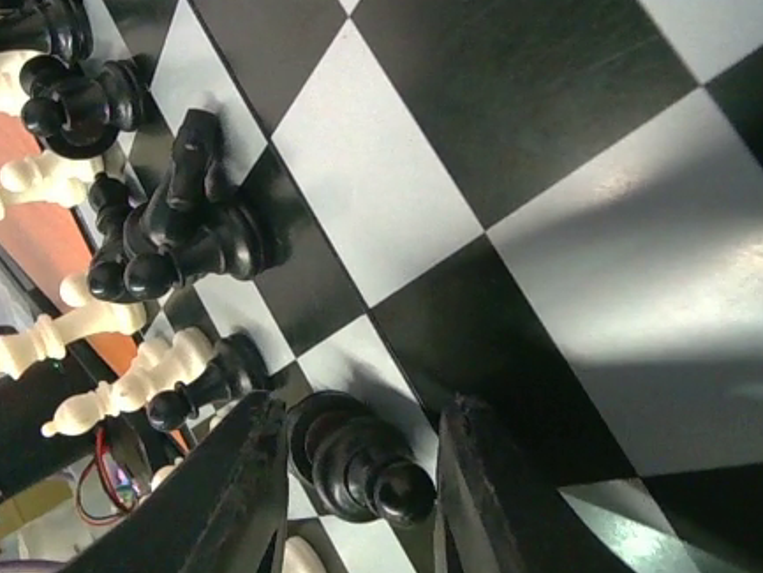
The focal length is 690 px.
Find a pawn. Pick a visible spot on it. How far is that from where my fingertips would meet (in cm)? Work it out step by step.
Where the fingertips would meet: pixel (372, 420), depth ≈ 9.6 cm
Pawn: pixel (235, 372), depth ≈ 14.3 cm
Forward = object depth - fingertip depth = 14.3 - 9.6 = 4.7 cm
Right of the fingertips ≈ -2.8 cm
Down from the fingertips ≈ 0.6 cm
Straight-line distance = √(forward² + right² + down²) = √(4.7² + (-2.8)² + 0.6²) = 5.5 cm
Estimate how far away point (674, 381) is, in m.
0.067
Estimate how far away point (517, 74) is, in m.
0.069
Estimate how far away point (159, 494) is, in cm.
6.2
